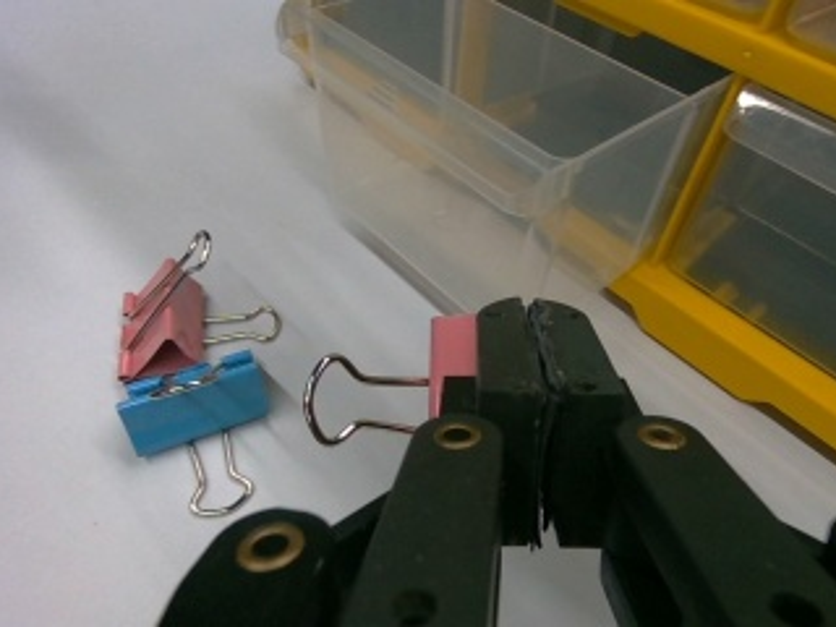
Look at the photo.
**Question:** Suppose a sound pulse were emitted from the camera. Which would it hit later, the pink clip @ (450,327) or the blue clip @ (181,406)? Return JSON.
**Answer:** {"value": "the blue clip"}

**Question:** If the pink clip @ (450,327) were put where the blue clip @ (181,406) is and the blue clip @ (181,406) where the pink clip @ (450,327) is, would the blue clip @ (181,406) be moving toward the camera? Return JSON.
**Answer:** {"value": "yes"}

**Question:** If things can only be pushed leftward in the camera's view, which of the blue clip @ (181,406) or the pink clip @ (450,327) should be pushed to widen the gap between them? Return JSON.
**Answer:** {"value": "the blue clip"}

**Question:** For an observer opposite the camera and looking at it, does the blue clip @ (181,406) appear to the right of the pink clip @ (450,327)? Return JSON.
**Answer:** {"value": "yes"}

